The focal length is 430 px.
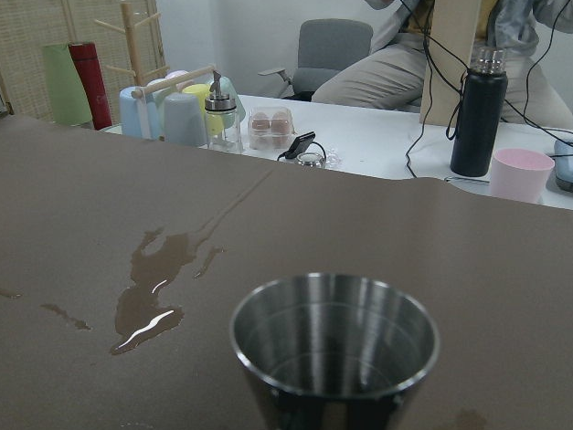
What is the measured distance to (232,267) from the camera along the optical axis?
1.315 feet

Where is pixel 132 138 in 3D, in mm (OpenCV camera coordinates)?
(-262, -130, 723)

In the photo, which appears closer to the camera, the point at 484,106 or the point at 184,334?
the point at 184,334

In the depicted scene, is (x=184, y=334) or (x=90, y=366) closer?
(x=90, y=366)

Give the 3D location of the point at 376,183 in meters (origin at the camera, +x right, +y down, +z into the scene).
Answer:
(0.118, -0.040, 0.554)

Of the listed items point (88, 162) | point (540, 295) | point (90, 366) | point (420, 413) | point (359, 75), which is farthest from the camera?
point (359, 75)

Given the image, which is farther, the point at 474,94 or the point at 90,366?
the point at 474,94

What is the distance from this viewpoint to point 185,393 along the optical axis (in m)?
0.28

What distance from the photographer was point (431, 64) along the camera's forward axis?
40.21 inches

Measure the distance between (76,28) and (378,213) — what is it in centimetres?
156.4

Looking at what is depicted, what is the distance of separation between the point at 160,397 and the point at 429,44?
3.245 feet

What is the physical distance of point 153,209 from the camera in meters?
0.50

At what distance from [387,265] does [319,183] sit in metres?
0.19

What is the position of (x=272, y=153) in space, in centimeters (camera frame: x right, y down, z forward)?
(-3.0, -13.4, 93.3)

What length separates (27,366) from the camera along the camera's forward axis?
30.2 cm

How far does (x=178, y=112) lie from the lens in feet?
2.37

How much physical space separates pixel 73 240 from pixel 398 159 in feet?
2.15

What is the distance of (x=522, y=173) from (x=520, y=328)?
0.944ft

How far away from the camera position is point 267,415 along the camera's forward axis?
0.22 metres

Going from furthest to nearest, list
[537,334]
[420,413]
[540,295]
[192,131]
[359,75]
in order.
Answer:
[359,75] → [192,131] → [540,295] → [537,334] → [420,413]

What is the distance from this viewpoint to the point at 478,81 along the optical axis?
73.9cm

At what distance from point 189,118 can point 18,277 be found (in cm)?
41.5

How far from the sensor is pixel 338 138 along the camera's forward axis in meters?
1.01
